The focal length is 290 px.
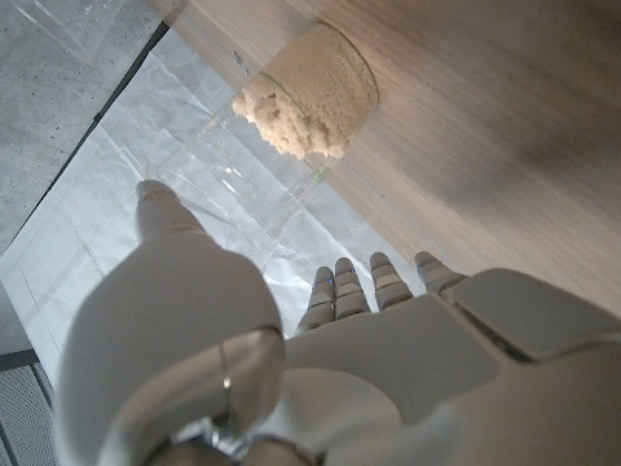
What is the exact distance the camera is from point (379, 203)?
39.3cm

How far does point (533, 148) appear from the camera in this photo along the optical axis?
11.3 centimetres

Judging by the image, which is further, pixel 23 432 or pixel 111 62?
pixel 23 432

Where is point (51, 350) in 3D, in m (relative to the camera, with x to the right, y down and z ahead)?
(-0.713, 0.295, 0.754)

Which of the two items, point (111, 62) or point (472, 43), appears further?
point (111, 62)

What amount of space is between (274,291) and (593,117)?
0.591m

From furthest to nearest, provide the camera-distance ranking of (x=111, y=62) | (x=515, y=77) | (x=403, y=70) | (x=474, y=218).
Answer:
(x=111, y=62) > (x=474, y=218) > (x=403, y=70) > (x=515, y=77)

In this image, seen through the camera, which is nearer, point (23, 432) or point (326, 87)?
point (326, 87)

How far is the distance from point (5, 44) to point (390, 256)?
1032 mm

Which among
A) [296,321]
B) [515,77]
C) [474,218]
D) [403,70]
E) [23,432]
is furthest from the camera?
[23,432]

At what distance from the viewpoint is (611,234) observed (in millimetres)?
115

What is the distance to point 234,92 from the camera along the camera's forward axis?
2.465 feet

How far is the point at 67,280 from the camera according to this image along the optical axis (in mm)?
781

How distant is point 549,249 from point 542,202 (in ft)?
0.126

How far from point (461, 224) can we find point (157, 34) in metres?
1.002

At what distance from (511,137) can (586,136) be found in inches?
1.04

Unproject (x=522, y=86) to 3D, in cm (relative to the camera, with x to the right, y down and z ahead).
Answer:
(6.8, -4.4, 9.8)

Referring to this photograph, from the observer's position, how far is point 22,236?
0.853m

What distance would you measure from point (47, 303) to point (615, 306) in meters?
1.113

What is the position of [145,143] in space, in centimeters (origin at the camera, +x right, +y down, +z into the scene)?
(-46.4, -23.1, 79.4)

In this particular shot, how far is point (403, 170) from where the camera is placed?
236mm

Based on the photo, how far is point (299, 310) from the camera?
0.617 meters

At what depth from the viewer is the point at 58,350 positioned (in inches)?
29.47
